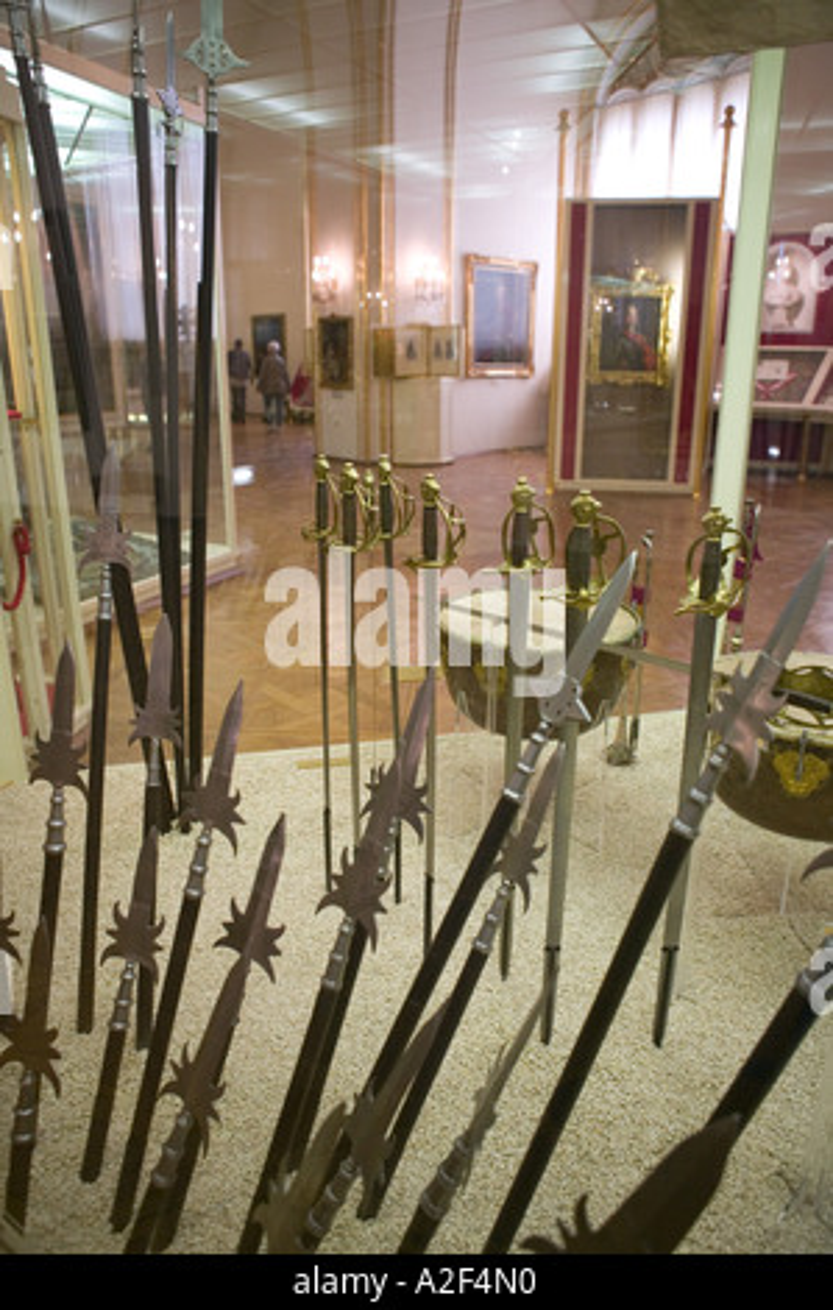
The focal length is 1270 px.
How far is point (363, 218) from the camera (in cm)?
354.4
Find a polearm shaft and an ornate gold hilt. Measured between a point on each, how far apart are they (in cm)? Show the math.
Polearm shaft: at (154, 391), depth ≈ 256.5 cm
Ornate gold hilt: at (592, 544), depth ≈ 204.4 cm
Difference across the image ≈ 88.3 cm
Depth difference = 256.5 - 204.4 = 52.1 cm
Total distance = √(difference across the image² + depth difference²) = √(88.3² + 52.1²) = 102.5 cm
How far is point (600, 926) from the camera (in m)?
2.65
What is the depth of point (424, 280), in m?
3.61
